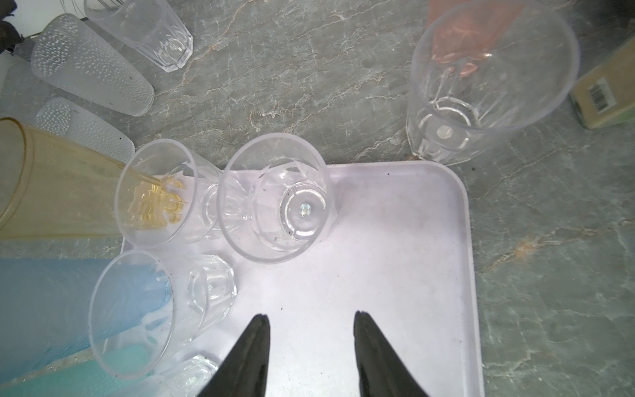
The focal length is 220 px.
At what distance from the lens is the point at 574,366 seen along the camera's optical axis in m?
0.162

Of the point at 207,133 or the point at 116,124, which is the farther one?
the point at 116,124

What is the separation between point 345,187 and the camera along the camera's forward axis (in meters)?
0.228

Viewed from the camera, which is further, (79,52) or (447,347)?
(79,52)

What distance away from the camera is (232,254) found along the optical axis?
0.825 ft

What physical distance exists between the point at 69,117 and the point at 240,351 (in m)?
0.332

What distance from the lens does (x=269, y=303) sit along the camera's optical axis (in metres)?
0.229

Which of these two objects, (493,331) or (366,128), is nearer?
(493,331)

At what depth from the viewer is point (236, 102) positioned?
0.950 ft

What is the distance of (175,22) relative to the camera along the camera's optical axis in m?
0.304

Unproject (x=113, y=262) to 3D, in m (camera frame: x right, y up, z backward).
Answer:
(-0.156, -0.049, -0.177)

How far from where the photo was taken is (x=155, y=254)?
0.567 feet

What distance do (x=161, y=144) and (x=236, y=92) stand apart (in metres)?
0.140

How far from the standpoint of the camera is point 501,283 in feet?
0.599

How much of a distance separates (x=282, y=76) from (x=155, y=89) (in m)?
0.210

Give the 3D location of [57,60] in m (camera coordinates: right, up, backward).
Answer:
(-0.282, 0.144, -0.249)

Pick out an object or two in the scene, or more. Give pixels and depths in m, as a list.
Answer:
- pale lilac tray [396,257]: 0.204 m

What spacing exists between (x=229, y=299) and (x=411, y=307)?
0.574 ft
